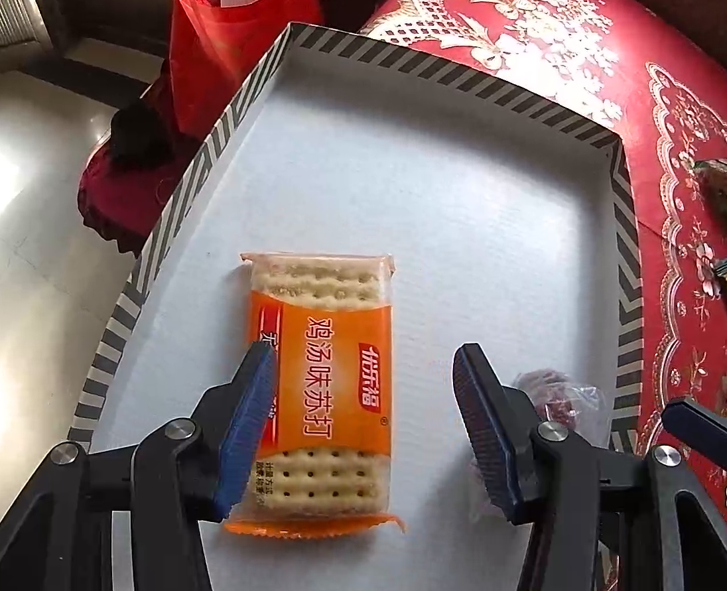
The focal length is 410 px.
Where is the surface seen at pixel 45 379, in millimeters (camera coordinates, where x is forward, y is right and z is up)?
(806, -817, -239)

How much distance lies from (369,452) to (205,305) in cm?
9.6

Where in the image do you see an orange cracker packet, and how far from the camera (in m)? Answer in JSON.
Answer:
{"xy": [321, 387], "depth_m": 0.152}

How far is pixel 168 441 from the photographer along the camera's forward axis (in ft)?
0.241

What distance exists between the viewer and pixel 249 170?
0.203 meters

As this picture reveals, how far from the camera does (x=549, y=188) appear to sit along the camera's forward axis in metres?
0.231

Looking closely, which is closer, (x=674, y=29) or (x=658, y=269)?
(x=658, y=269)

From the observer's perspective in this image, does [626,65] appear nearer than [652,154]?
No

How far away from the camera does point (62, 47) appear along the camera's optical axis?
44.44 inches

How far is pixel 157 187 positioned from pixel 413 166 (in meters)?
0.500

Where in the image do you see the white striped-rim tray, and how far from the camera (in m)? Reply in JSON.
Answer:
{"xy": [436, 195], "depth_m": 0.215}

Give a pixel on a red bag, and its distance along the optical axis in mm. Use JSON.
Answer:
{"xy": [237, 22], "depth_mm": 362}

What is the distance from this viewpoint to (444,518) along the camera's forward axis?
0.525 feet

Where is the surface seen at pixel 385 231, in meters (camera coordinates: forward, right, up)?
(0.203, 0.011, 0.032)

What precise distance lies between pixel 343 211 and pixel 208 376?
103mm

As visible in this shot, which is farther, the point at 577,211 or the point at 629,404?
the point at 577,211

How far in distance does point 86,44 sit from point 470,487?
1.934 meters

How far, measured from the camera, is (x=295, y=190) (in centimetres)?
20.3

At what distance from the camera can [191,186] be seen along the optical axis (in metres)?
0.165

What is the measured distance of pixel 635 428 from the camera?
0.148m
